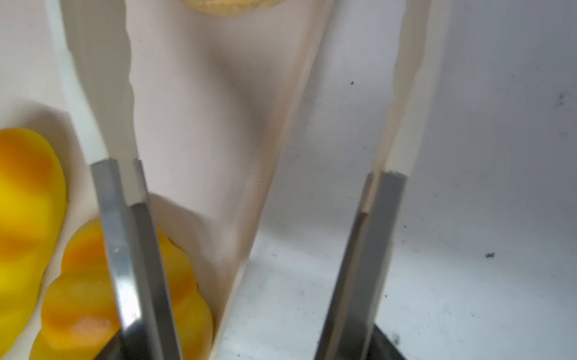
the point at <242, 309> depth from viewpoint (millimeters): 158
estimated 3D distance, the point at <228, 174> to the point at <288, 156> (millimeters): 28
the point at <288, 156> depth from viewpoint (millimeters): 145
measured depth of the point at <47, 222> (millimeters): 116
